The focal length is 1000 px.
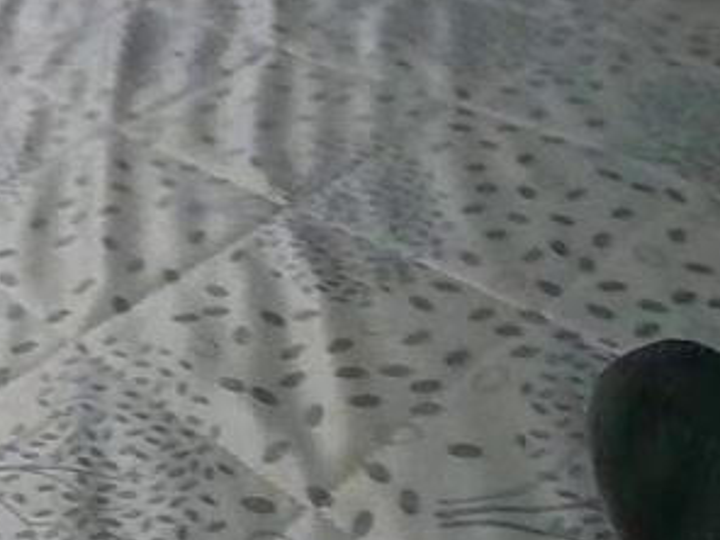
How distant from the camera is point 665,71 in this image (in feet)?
1.457

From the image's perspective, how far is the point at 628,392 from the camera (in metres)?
0.098

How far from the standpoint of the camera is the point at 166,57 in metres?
0.469

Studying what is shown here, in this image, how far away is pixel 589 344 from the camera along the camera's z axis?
0.995ft

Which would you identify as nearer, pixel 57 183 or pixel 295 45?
pixel 57 183

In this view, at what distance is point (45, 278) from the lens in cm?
33.3

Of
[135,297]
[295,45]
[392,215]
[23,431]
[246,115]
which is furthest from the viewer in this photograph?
[295,45]

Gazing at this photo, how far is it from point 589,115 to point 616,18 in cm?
9.5

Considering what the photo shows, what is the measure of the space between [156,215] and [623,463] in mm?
286

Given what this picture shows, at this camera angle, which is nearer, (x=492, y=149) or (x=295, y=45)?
(x=492, y=149)

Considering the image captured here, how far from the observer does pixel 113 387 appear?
11.38 inches

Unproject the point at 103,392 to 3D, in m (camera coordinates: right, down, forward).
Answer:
(-0.077, 0.037, 0.288)

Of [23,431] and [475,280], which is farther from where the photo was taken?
[475,280]

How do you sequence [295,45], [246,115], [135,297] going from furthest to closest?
[295,45] → [246,115] → [135,297]

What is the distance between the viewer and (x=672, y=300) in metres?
0.320

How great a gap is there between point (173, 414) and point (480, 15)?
0.290m

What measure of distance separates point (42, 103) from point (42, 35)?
77 mm

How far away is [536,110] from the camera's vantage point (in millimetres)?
417

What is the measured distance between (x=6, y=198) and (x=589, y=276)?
0.218 metres

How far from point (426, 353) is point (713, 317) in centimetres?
8.7

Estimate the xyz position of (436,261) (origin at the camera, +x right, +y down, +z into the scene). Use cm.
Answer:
(2.4, -0.2, 33.6)

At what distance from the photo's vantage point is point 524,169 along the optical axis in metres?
0.381

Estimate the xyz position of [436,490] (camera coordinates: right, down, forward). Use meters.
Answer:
(0.019, 0.057, 0.258)
